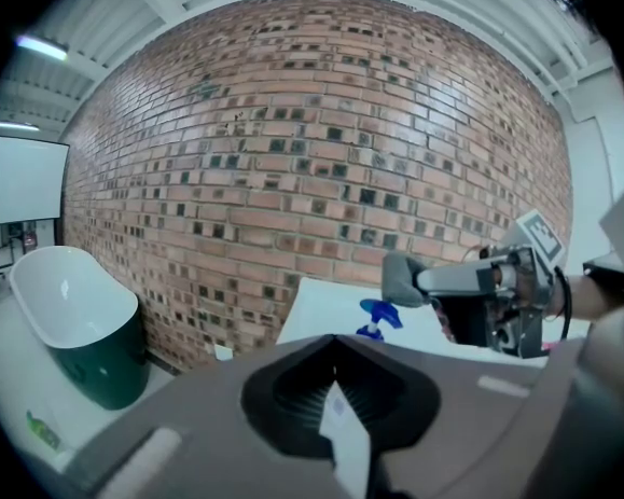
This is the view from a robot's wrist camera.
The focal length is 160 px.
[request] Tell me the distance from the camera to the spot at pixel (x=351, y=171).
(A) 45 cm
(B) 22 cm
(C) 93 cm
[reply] A
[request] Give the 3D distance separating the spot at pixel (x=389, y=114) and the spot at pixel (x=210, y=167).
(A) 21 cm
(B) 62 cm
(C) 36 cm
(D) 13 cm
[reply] B
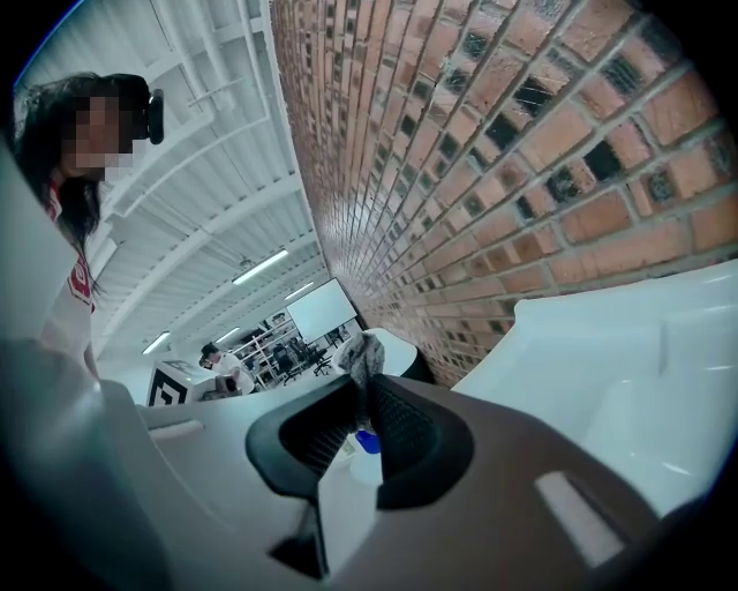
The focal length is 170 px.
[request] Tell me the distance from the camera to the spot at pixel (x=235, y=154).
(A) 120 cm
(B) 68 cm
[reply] A
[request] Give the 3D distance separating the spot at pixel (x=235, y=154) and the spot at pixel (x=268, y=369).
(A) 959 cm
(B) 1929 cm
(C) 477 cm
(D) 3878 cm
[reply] C
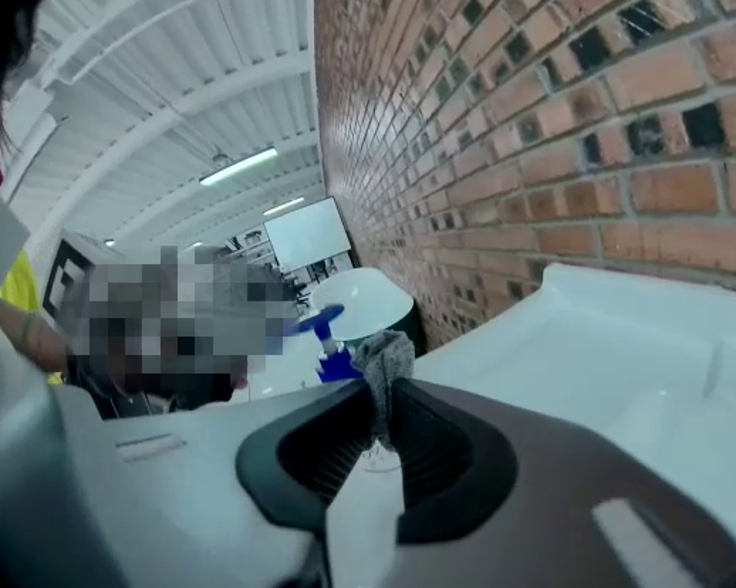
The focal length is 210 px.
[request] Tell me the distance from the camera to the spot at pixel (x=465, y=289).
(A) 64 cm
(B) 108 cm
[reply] A
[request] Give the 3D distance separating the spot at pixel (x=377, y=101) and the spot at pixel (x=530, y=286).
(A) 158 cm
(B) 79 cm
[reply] B
